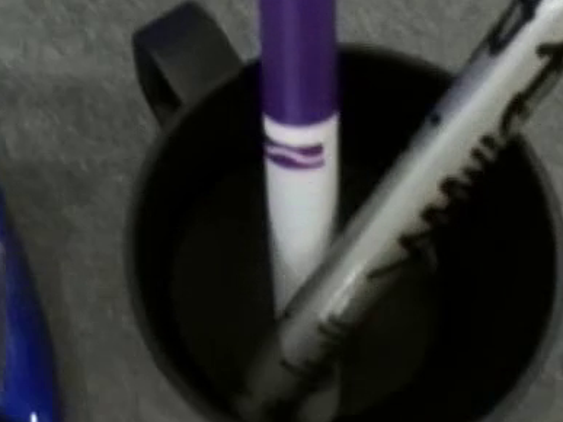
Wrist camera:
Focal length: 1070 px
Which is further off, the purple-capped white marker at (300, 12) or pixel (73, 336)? pixel (73, 336)
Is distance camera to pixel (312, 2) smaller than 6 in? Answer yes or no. no
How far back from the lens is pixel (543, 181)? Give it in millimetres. around 214 mm
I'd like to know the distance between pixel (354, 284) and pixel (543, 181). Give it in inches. around 1.7 in
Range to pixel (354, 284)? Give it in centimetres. around 22.8 cm
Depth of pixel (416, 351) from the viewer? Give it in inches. around 10.0 in
